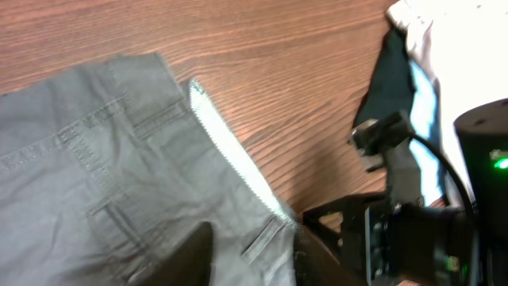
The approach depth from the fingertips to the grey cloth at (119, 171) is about 12.4 cm.
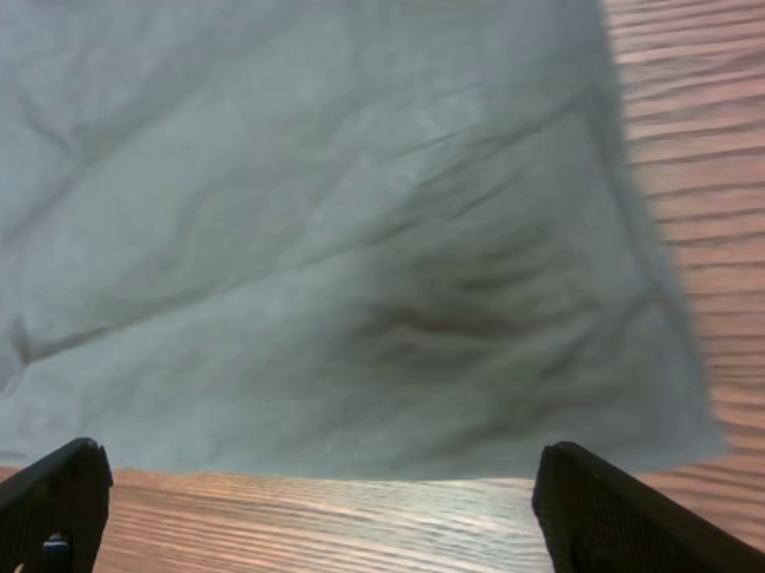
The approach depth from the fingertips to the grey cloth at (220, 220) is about 15.8 cm.
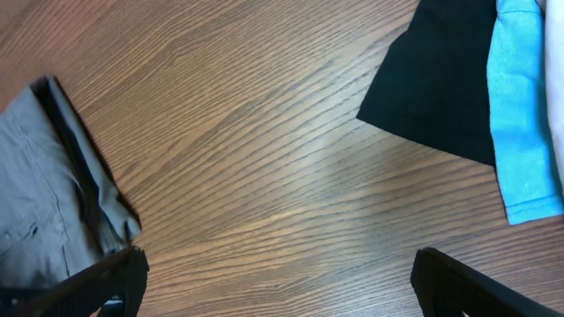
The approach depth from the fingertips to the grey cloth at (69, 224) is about 25.6 cm.
